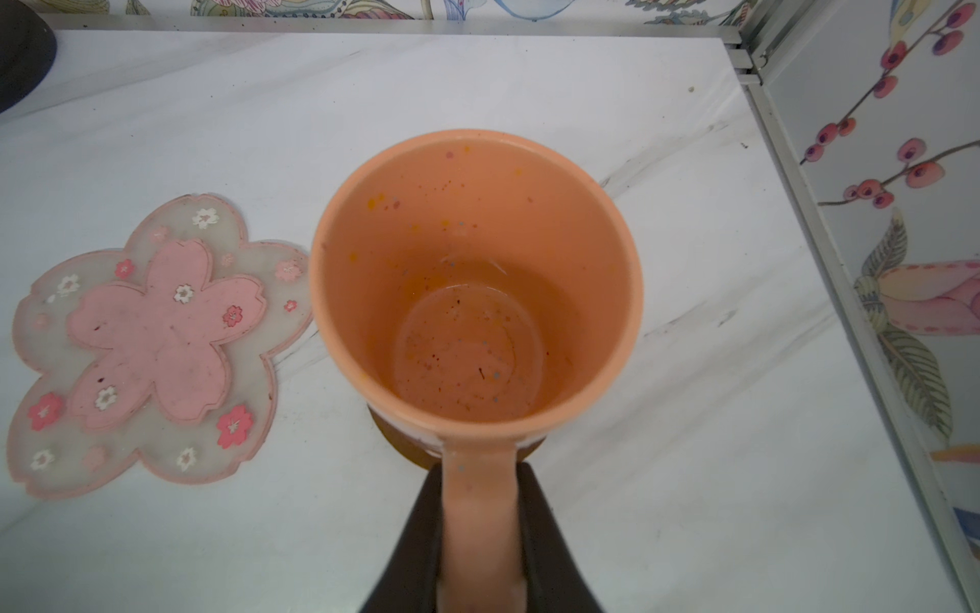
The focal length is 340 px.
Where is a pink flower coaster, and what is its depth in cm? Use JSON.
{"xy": [151, 330], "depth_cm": 18.3}
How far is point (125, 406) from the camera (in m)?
0.170
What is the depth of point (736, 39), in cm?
32.0
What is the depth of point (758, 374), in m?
0.193
